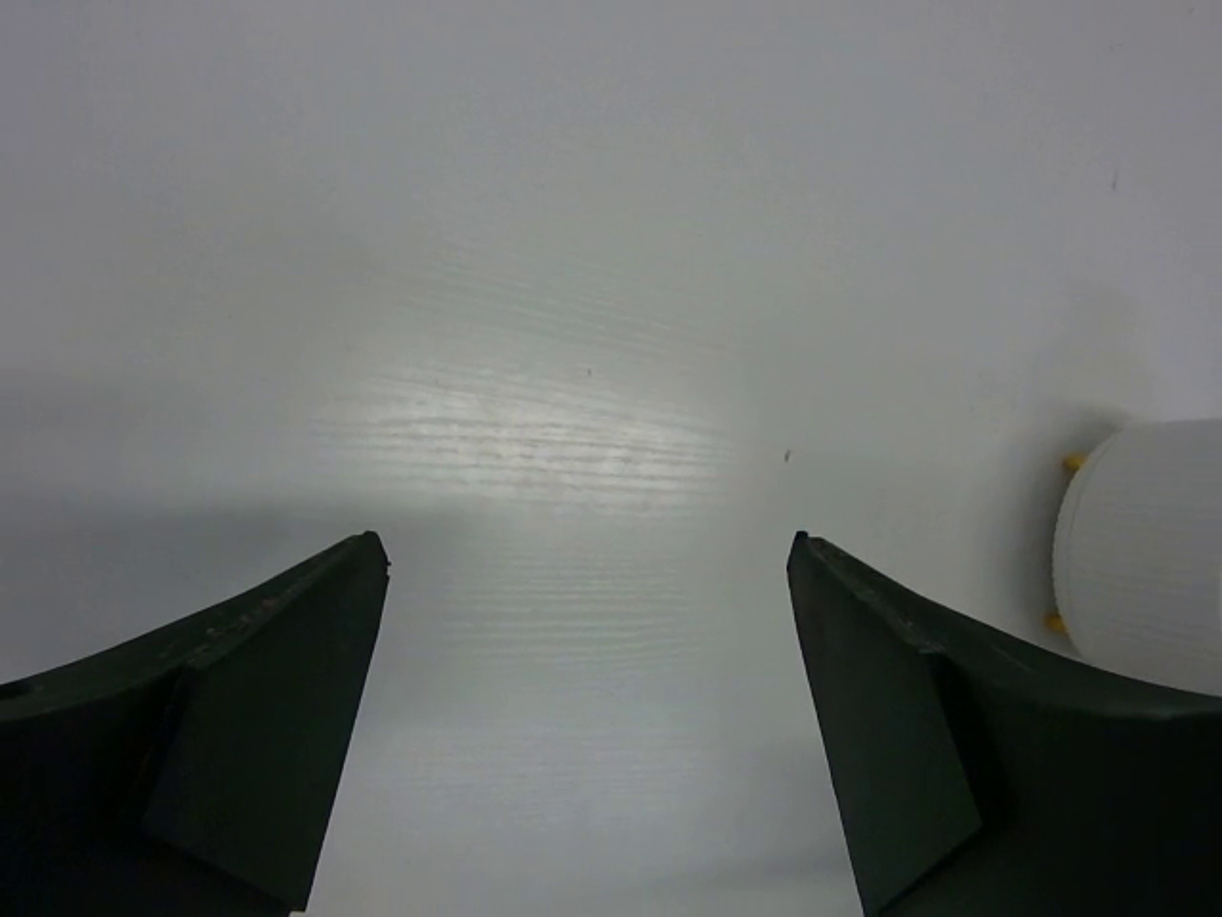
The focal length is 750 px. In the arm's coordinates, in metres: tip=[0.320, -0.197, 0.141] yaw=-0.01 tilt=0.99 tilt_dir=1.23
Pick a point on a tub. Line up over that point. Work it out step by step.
Tub: at (1146, 554)
Spot straight below the gripper: (433, 525)
Gap right in the picture: about 0.310 m
Gap up in the picture: about -0.020 m
Picture right, in the arm's axes = (cos(yaw), sin(yaw)) = (cos(-0.01), sin(-0.01)) = (1.000, -0.010)
Picture up, in the arm's axes = (-sin(yaw), cos(yaw)) = (0.010, 1.000)
Move = gap right * picture right + gap up * picture up = 0.310 * (1.000, -0.010) + (-0.020) * (0.010, 1.000) = (0.310, -0.023) m
New position = tip + move = (0.320, -0.197) + (0.310, -0.023) = (0.630, -0.220) m
Length of the move = sqrt(0.310^2 + (-0.023)^2) = 0.311 m
Already lined up (within 0.02 m)? 0.311 >= 0.02, so no
